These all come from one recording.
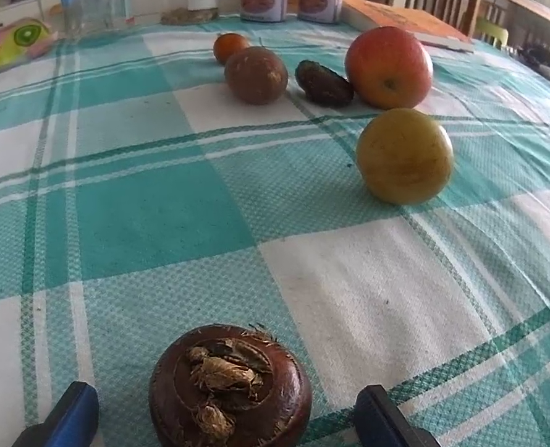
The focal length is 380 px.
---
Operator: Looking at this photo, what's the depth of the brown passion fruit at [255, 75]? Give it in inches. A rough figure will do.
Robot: 9 inches
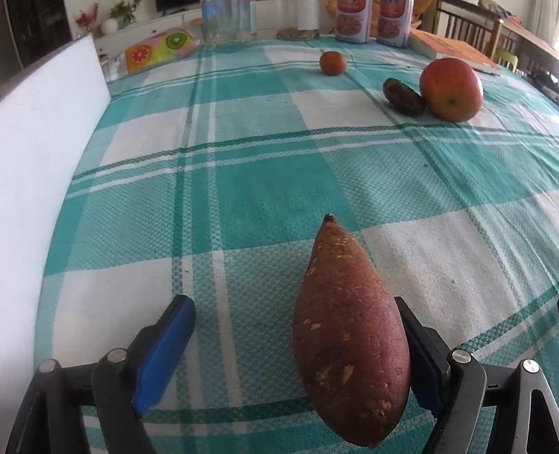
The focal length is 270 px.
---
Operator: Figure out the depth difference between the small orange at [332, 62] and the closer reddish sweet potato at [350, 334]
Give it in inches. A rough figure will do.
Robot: 8 inches
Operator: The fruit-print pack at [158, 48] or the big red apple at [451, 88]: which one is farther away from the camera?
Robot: The fruit-print pack
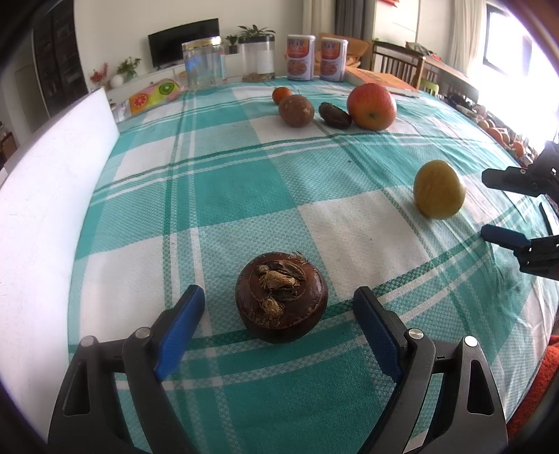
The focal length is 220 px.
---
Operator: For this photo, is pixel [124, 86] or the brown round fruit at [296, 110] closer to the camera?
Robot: The brown round fruit at [296, 110]
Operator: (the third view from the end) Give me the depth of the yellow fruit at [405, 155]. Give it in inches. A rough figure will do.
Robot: 7 inches
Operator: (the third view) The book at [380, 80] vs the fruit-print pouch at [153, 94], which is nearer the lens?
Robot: The fruit-print pouch
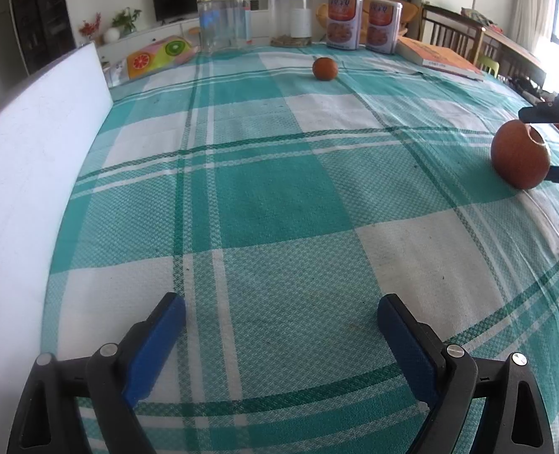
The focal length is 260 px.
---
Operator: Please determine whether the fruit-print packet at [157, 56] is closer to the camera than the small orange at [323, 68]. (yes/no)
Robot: No
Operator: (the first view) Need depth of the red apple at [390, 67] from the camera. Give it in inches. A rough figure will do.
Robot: 10 inches
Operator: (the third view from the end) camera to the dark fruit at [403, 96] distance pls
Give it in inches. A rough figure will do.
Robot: 8 inches
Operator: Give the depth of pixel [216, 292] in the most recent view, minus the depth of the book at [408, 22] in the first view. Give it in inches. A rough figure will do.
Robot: -15 inches
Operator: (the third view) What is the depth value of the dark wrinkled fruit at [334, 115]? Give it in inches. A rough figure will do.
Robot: 9 inches
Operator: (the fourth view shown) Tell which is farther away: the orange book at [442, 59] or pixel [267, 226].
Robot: The orange book at [442, 59]
